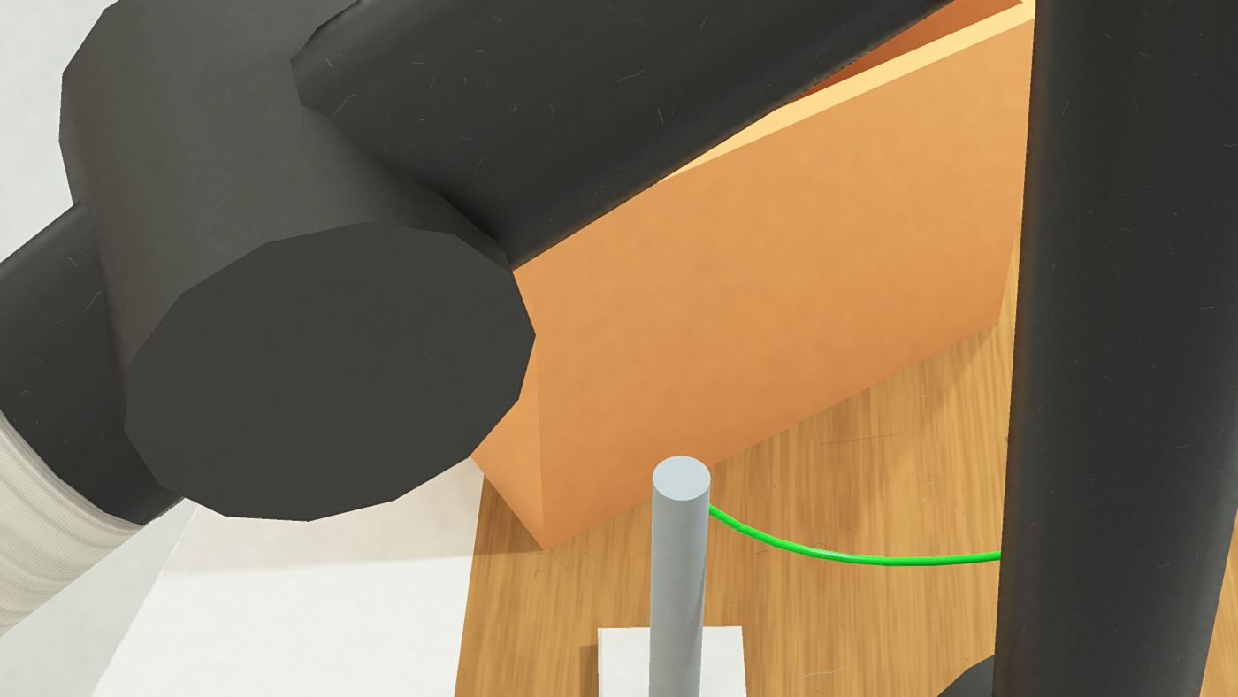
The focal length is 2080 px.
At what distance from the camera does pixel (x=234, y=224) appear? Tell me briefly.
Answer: About 441 mm.
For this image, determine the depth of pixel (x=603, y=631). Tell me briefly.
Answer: Approximately 1009 mm.
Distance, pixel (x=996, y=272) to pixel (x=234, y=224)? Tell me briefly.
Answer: Around 755 mm, point to point.
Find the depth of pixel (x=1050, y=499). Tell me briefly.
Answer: Roughly 627 mm from the viewpoint.
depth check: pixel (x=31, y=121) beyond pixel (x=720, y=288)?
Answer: Yep.
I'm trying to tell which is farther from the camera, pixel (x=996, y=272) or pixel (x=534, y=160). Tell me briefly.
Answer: Farther: pixel (x=996, y=272)
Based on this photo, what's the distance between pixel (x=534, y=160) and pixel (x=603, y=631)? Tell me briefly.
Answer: The distance is about 581 mm.
